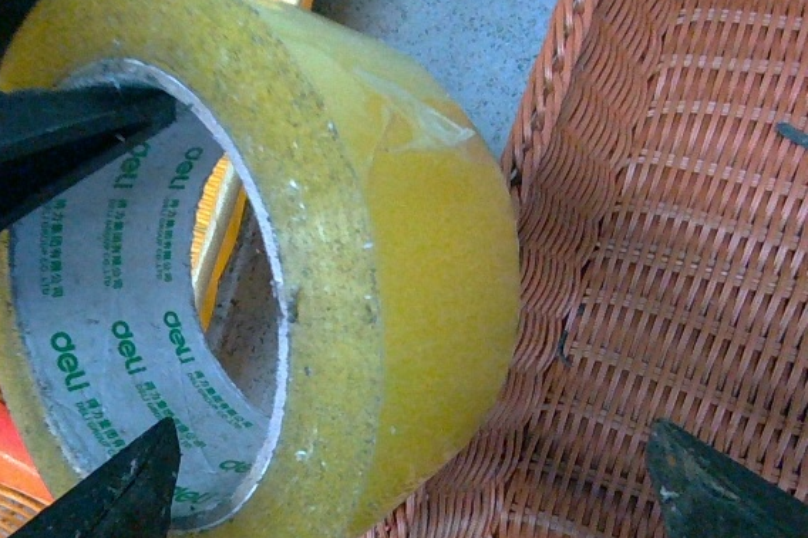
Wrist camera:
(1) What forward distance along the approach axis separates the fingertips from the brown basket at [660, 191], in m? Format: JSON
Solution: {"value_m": 0.142}
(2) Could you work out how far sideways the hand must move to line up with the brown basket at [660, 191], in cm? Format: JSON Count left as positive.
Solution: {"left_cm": -11.4}
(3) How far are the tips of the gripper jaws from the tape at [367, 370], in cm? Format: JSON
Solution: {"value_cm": 3.0}
